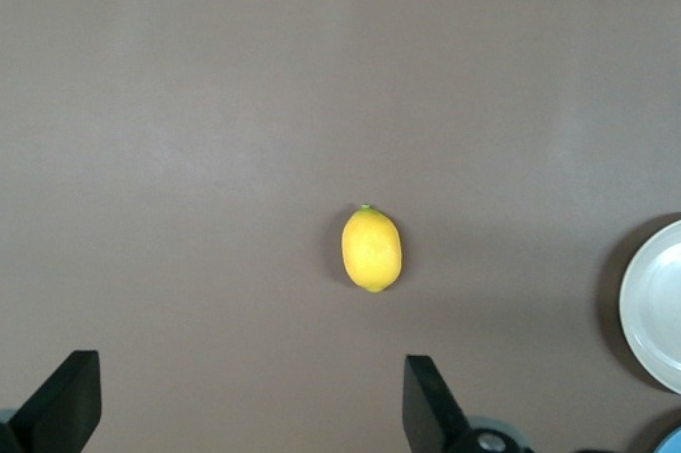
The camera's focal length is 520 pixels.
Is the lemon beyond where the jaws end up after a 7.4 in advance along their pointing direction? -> yes
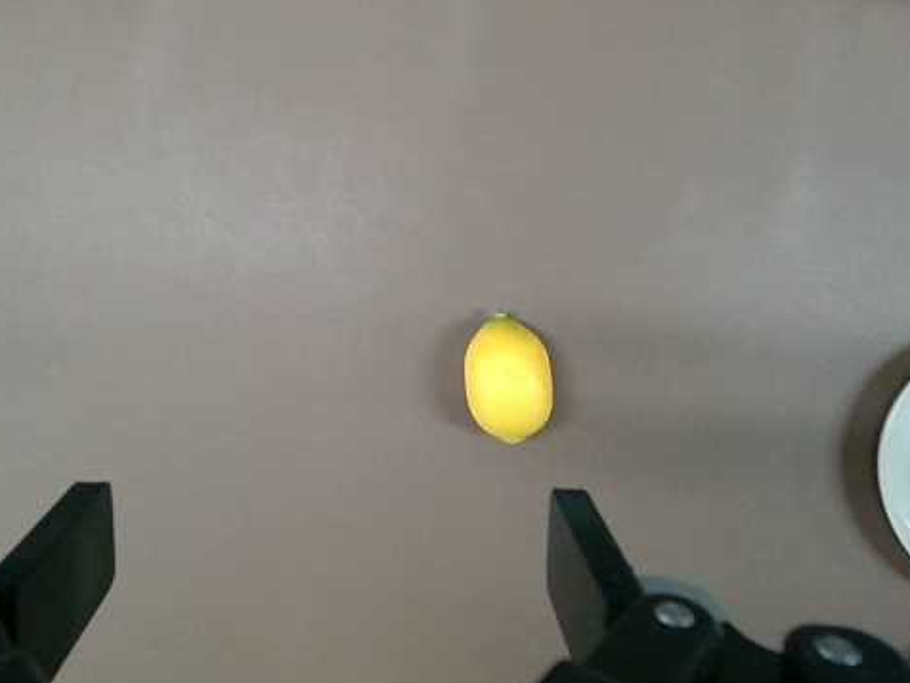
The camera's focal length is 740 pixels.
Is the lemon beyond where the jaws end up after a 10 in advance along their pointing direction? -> yes
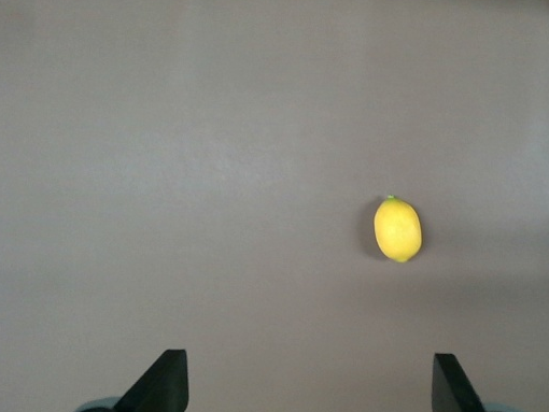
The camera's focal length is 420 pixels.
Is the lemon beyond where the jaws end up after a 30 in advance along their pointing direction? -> no
